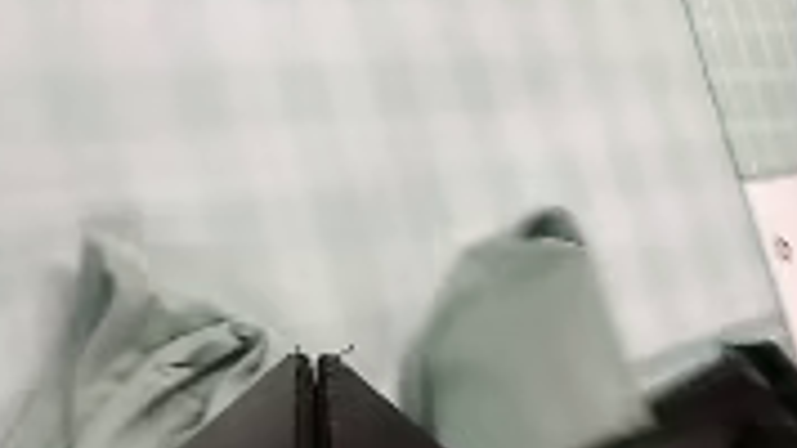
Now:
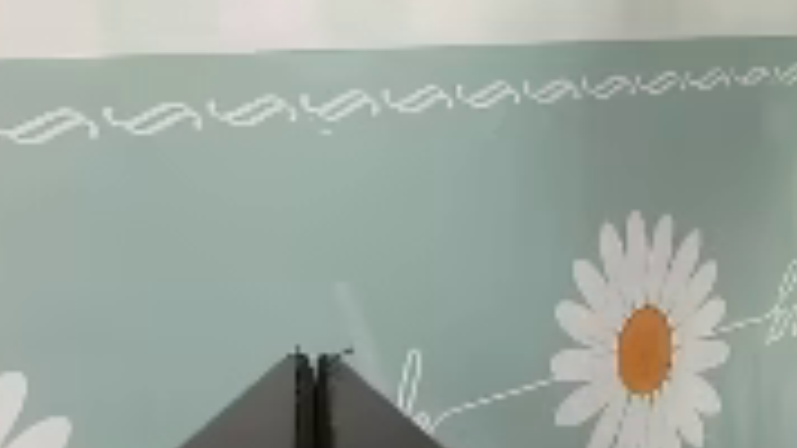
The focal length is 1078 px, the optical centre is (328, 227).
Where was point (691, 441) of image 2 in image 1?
out of view
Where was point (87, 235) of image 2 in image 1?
out of view
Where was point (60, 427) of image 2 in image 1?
out of view
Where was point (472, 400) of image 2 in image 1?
out of view
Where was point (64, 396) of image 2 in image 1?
out of view
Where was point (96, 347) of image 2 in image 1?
out of view
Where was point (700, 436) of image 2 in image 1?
out of view
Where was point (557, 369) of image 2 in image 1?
out of view
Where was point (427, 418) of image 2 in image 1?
out of view
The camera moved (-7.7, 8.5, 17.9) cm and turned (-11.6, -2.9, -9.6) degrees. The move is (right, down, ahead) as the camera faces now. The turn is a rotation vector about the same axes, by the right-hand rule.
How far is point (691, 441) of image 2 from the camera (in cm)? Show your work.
Same point in image 1: out of view, so can't triangulate
Estimated depth ≈ 48.1 cm
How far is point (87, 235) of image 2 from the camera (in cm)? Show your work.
Same point in image 1: out of view, so can't triangulate
Estimated depth ≈ 30.8 cm
